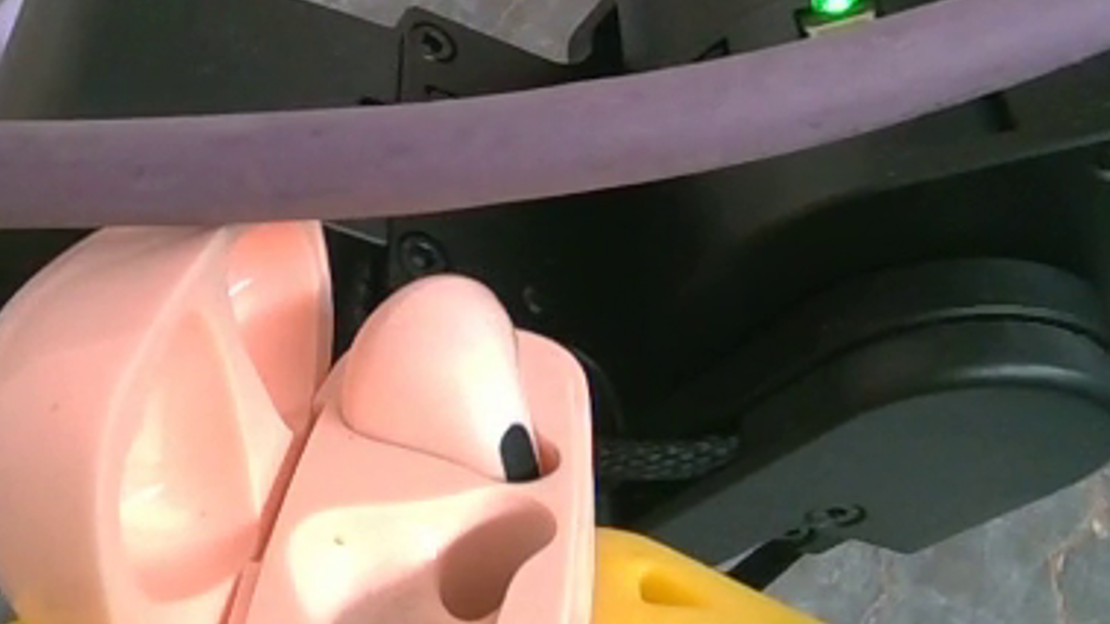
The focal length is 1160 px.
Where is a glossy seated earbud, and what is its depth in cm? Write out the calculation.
Location: (429, 370)
Edges: (340, 405), (516, 372)
Size in the image = √((516 − 340)² + (405 − 372)²) = 179 px
Real size ≈ 1.3 cm
Depth = focal length × real size / size in the image = 1160 × 1.3 / 179 = 8.4 cm
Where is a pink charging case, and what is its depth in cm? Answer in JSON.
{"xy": [183, 511], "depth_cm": 6.9}
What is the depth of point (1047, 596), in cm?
37.8
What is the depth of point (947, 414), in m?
0.109
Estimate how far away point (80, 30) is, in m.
0.134
